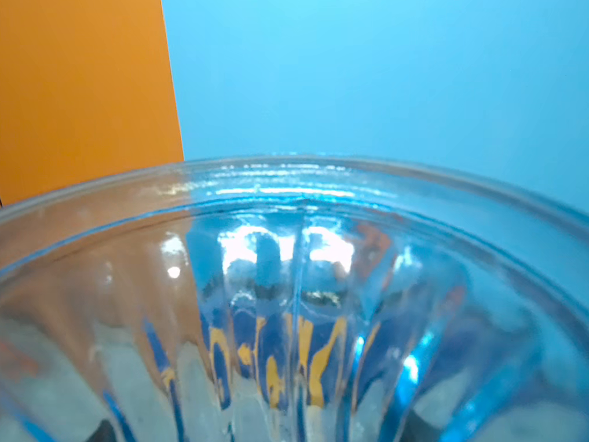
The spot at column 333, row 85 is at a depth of 9.5 in.
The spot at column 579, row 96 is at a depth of 8.4 in.
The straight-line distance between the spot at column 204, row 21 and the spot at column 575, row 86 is 8.3 in.
